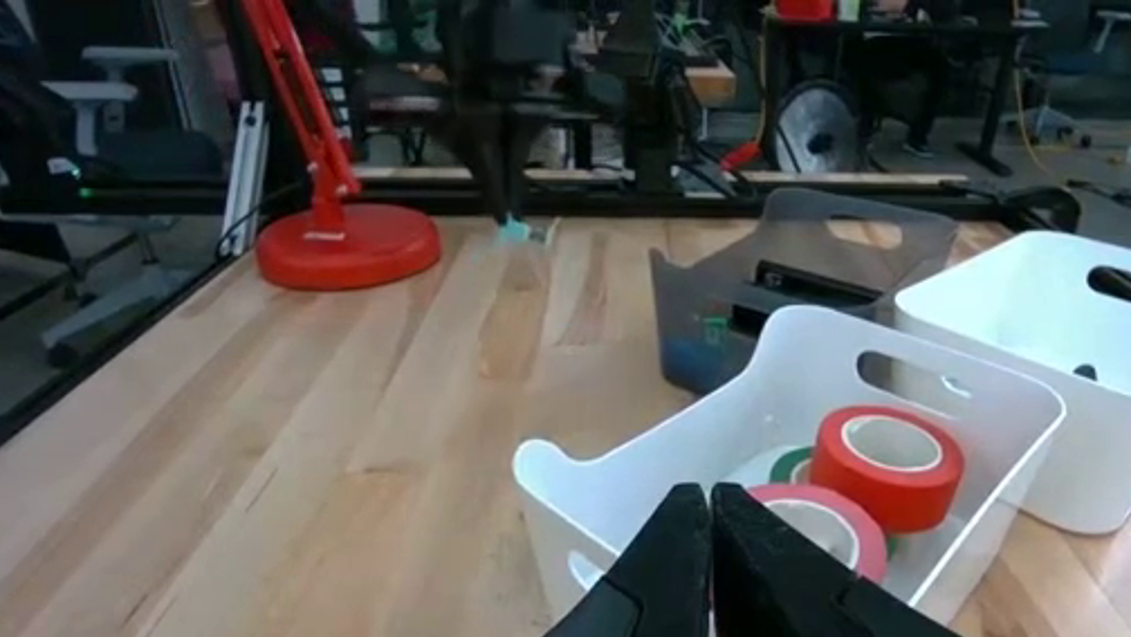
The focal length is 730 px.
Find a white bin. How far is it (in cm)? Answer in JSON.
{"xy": [770, 418], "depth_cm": 37.6}
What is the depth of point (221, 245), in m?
0.625
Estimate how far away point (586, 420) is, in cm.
42.0
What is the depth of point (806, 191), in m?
0.722
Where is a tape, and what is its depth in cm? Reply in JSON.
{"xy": [898, 458], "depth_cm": 30.8}
